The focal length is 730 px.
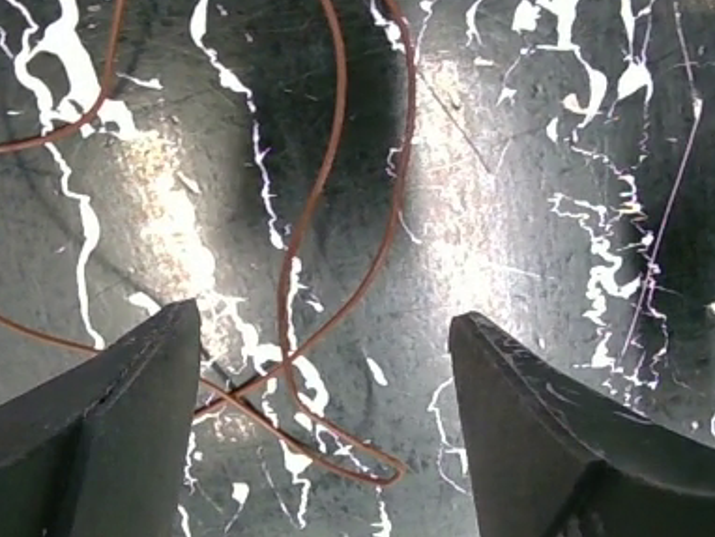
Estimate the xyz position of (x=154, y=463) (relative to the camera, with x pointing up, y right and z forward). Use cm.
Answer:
(-2.9, -3.1, 11.1)

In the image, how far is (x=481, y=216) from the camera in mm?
204

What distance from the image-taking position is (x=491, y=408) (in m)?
0.117

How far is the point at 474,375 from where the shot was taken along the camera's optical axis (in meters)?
0.130

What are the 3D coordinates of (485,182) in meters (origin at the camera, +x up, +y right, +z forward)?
(0.024, 0.035, 0.200)

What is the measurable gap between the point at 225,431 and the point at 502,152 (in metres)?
0.116

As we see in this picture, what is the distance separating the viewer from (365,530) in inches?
9.41

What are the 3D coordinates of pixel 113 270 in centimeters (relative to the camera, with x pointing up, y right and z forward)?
(0.0, -6.9, 20.4)

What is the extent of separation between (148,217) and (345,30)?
0.240 ft

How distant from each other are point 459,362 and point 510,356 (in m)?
0.033

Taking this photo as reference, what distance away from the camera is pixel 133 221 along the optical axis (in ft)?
0.653

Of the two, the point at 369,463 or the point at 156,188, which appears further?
the point at 369,463

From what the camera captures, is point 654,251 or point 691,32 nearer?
point 691,32

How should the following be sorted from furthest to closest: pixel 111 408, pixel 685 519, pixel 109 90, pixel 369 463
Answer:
pixel 369 463 → pixel 109 90 → pixel 111 408 → pixel 685 519

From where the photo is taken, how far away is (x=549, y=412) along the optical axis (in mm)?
92

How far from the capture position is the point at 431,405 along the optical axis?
0.224m

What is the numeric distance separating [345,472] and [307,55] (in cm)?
12.7

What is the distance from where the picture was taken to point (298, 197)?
0.199 m

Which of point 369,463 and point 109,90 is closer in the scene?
point 109,90

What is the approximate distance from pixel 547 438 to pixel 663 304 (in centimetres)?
14.6

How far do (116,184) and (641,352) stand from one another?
159mm

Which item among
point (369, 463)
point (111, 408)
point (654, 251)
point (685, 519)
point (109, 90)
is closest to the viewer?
point (685, 519)

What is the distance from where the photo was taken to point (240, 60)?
0.185 metres
